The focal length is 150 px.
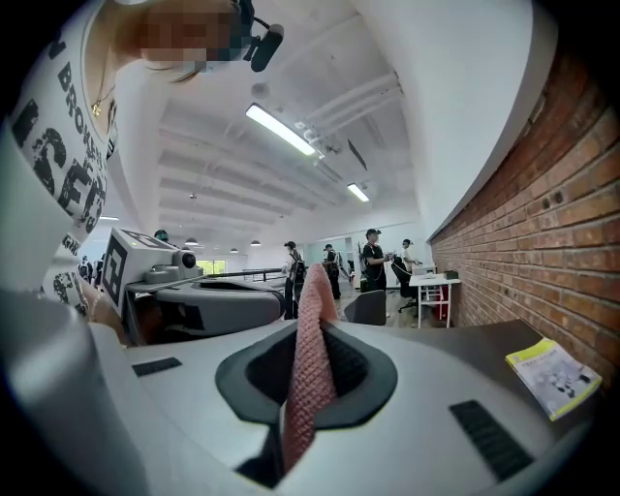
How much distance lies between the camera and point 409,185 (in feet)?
12.495

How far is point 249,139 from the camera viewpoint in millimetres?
2191

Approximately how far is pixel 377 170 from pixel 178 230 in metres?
7.246

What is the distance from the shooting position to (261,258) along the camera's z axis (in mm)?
5132

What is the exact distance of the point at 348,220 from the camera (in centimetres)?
533.6

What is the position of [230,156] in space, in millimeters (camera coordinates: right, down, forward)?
(-1737, -1852, 2512)

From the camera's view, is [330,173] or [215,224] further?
[215,224]

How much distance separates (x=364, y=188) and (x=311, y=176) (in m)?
1.519

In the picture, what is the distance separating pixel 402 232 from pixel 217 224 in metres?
6.810

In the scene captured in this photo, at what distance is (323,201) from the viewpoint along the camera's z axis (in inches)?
209.83

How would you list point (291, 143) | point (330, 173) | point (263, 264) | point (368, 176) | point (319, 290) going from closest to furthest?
point (319, 290) < point (291, 143) < point (330, 173) < point (368, 176) < point (263, 264)

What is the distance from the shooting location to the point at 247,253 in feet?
16.900

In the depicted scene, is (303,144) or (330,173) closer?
(303,144)

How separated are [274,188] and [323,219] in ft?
7.292

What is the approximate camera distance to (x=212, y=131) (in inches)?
69.33

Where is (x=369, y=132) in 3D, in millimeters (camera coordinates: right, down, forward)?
(995, -2008, 2105)

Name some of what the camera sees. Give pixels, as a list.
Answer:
- cloth (310, 359)

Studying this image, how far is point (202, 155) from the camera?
2.294m
